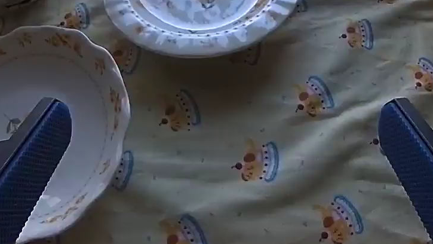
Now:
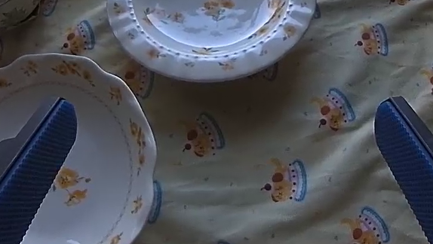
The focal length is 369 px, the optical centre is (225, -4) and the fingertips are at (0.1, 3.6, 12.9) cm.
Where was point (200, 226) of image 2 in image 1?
[168, 198]
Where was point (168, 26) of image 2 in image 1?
[158, 10]
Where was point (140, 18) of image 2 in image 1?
[132, 0]
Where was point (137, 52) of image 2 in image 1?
[125, 28]
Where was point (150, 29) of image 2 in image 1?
[140, 10]
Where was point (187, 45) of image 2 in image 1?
[174, 26]
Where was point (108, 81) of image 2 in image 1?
[95, 52]
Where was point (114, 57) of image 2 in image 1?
[105, 36]
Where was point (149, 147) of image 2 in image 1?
[123, 113]
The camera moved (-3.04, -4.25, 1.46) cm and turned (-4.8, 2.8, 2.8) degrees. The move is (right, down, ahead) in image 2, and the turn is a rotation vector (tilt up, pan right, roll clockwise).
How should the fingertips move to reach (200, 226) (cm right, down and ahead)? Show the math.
Match in image 1: (168, 198)
Lens distortion: too large to triangulate
Estimated depth: about 24.3 cm
Right of the camera: about -1.9 cm
Down from the camera: about 17.7 cm
From the fingertips = (right, down, depth) - fingertips = (-1.9, 17.7, 24.3) - (0.1, 3.6, 12.9) = (-2.0, 14.1, 11.4) cm
Between the fingers? no
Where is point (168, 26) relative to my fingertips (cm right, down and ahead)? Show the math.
Match in image 1: (158, 10)
Lens distortion: small
Corrected for the turn = (158, 10) rotated by (4.8, -2.8, -2.8) degrees = (139, -17)
Shift in y = -17 - 26 = -43 px
Pixels from centre = -17 - (-4) = -13 px
Depth = (focal length * move down - pixels from centre * move ahead) / shift = (369 * (-4.25) - (-13) * 1.46) / (-43) = (-1568.25 - (-18.98)) / (-43) = -1549.27 / (-43) = 36.0 cm
Right of the camera = (x - centre x) * depth / focal length = (168 - 225) * 36.0 / 369 = -5.6 cm
Down from the camera = (y - centre y) * depth / focal length = (26 - (-4)) * 36.0 / 369 = 2.9 cm
From the fingertips = (right, down, depth) - fingertips = (-5.6, 2.9, 36.0) - (0.1, 3.6, 12.9) = (-5.7, -0.7, 23.1) cm
Between the fingers? no
